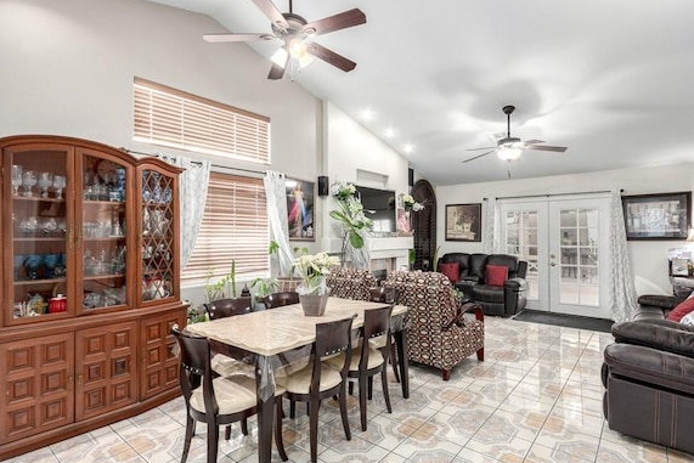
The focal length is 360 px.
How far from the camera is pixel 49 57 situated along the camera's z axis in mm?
2960

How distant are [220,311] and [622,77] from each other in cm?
446

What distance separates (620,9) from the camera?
279 centimetres

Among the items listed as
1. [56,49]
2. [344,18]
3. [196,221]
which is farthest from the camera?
[196,221]

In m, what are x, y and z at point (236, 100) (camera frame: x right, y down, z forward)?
(-1.32, -1.56, 4.35)

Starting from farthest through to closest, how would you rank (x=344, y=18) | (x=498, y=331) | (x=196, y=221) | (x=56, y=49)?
(x=498, y=331)
(x=196, y=221)
(x=56, y=49)
(x=344, y=18)

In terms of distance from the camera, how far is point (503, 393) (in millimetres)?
3347

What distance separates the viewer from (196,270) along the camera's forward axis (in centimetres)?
402

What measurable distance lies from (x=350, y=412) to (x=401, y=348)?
710 millimetres

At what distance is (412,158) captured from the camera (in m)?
6.92

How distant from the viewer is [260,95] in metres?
4.62

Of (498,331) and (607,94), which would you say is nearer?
(607,94)

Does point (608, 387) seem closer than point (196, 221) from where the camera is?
Yes

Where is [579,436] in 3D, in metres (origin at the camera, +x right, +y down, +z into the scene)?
(1.69, 1.49, 2.62)

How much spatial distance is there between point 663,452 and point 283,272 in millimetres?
3873

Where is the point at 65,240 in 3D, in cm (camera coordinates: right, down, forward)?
(-211, 6, 273)

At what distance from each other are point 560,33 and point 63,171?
164 inches

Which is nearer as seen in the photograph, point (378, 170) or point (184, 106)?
point (184, 106)

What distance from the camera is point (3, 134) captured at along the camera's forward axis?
108 inches

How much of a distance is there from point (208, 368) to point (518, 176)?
671cm

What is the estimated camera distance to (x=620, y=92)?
155 inches

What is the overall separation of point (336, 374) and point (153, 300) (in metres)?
1.77

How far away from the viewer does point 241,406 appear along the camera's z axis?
2.10 meters
